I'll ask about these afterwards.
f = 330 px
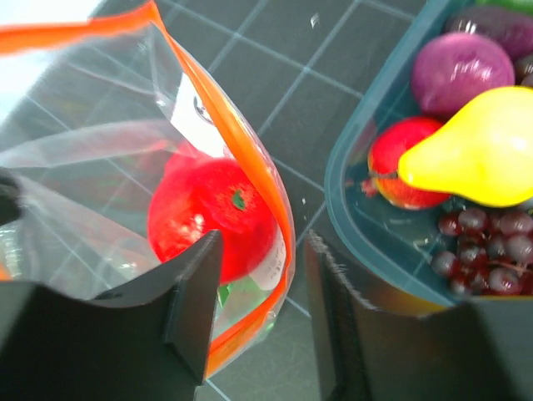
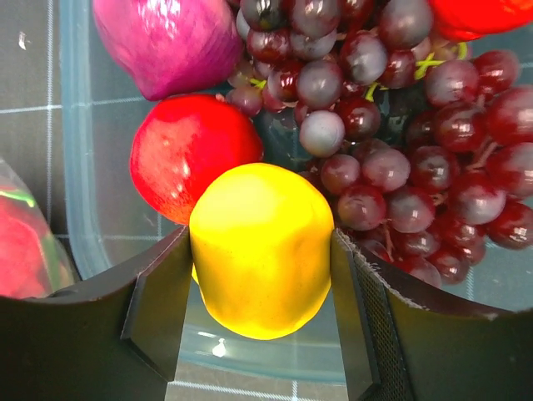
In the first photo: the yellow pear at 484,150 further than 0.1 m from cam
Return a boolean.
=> True
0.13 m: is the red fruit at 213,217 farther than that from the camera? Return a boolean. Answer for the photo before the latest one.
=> True
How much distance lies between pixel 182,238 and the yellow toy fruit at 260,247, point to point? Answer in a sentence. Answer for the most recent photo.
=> A string stretched from pixel 182,238 to the yellow toy fruit at 260,247 would measure 0.032 m.
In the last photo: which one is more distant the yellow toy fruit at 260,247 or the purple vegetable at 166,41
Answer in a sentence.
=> Of the yellow toy fruit at 260,247 and the purple vegetable at 166,41, the one farther from the camera is the purple vegetable.
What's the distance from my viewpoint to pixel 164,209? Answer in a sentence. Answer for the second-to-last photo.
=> The distance between the camera and pixel 164,209 comes out to 0.178 m.
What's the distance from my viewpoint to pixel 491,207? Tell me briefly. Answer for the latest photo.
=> Pixel 491,207 sits 0.130 m from the camera.
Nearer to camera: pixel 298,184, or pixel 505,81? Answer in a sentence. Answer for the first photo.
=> Pixel 298,184 and pixel 505,81 differ in depth, and the closer of them is pixel 505,81.
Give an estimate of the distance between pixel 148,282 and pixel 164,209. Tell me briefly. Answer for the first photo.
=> Straight-line distance, pixel 148,282 to pixel 164,209: 0.098 m.
